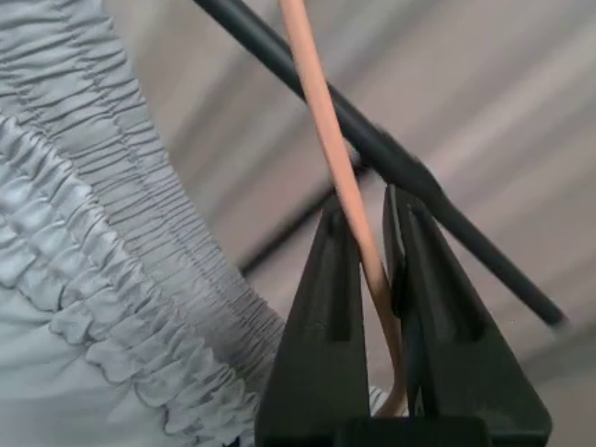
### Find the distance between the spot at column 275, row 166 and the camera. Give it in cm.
Estimated at 121.6 cm.

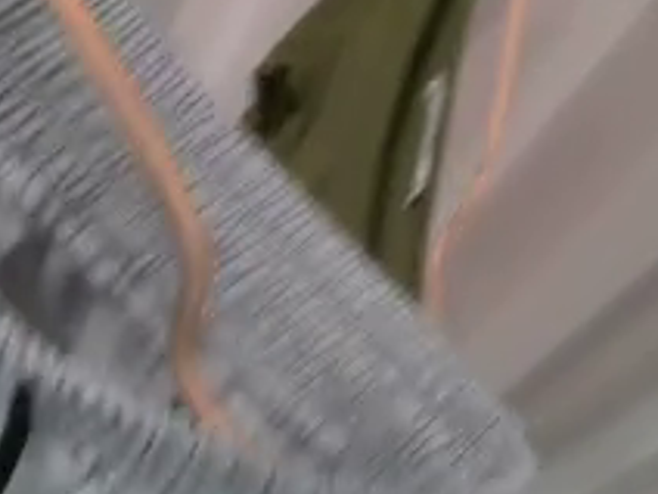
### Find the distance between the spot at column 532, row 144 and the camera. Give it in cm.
Estimated at 123.0 cm.

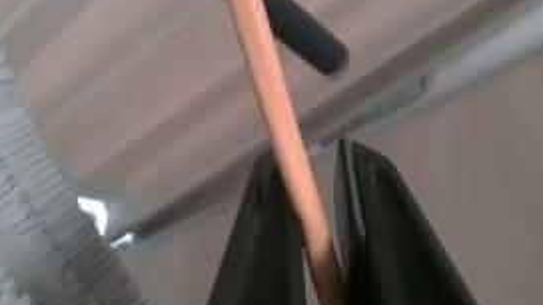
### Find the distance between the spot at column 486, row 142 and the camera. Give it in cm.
Estimated at 111.1 cm.

